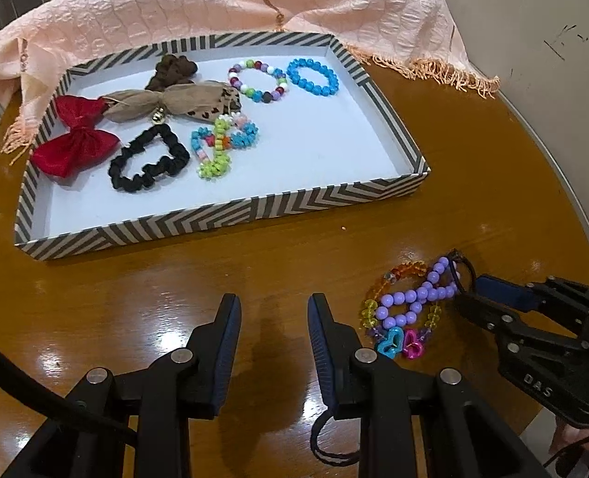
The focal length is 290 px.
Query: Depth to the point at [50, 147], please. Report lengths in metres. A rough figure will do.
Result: Approx. 0.17 m.
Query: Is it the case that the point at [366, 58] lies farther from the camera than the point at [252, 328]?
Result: Yes.
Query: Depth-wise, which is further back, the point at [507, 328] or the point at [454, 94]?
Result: The point at [454, 94].
